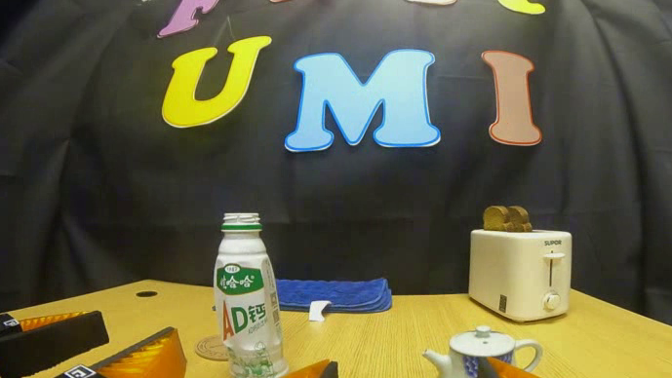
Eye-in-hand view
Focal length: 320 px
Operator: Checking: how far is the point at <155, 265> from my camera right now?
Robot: 741 mm
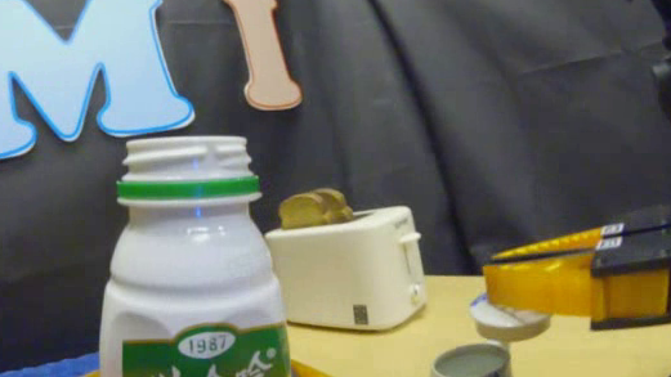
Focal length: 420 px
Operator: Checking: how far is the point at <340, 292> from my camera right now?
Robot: 540 mm
